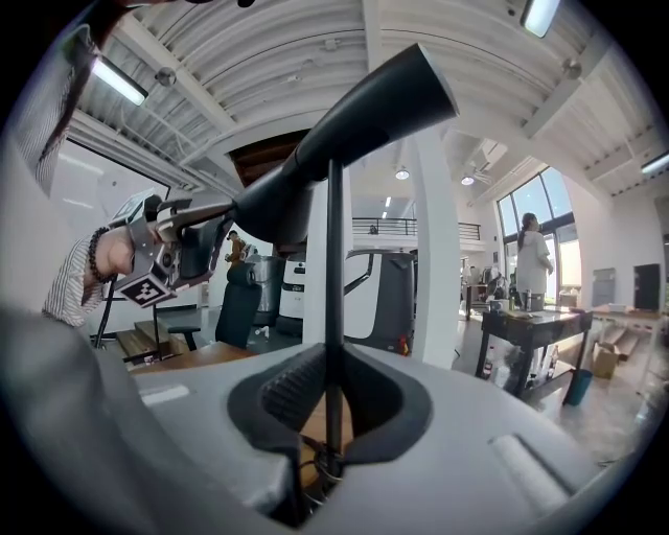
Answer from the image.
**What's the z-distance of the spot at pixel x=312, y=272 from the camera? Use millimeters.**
approximately 1277 millimeters

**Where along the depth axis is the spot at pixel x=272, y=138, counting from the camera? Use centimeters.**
approximately 171.6 centimeters

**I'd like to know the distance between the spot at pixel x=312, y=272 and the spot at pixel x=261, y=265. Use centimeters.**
approximately 138.6 centimeters

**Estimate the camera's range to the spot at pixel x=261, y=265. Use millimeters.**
approximately 2301 millimeters

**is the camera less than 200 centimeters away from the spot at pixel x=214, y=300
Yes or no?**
no

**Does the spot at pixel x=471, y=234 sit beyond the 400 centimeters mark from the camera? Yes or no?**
yes

